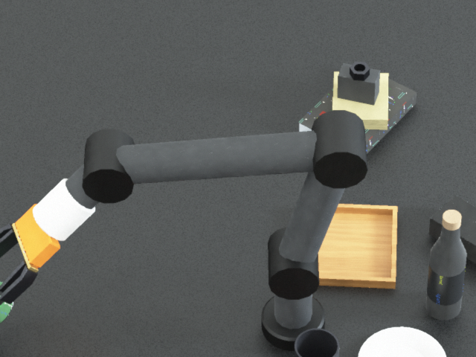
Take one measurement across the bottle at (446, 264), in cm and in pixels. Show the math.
Actual size ≈ 6.0 cm
Edge pixels: (429, 263), (465, 266)
Apparent size = √((465 − 429)² + (266 − 263)²) = 36 px
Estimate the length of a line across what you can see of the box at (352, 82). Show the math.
Actual size ≈ 7.6 cm
Edge pixels: (337, 79), (378, 88)
Apparent size = √((378 − 337)² + (88 − 79)²) = 42 px
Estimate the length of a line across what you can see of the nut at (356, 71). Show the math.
Actual size ≈ 3.5 cm
Edge pixels: (349, 71), (369, 71)
Apparent size = 369 − 349 = 20 px
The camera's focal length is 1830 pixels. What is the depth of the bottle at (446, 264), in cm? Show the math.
Distance = focal length × actual size / apparent size = 1830 × 6.0 / 36 = 305.0 cm
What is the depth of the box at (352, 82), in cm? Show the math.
Distance = focal length × actual size / apparent size = 1830 × 7.6 / 42 = 331.1 cm
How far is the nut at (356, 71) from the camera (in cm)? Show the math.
Distance = focal length × actual size / apparent size = 1830 × 3.5 / 20 = 320.2 cm
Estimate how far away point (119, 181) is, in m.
2.894
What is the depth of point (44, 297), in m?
3.153
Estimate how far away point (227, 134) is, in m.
3.409
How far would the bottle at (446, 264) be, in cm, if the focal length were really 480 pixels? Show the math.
Distance = focal length × actual size / apparent size = 480 × 6.0 / 36 = 80.0 cm
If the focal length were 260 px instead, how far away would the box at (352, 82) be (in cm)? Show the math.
Distance = focal length × actual size / apparent size = 260 × 7.6 / 42 = 47.0 cm
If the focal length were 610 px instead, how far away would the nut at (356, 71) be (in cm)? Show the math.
Distance = focal length × actual size / apparent size = 610 × 3.5 / 20 = 106.8 cm
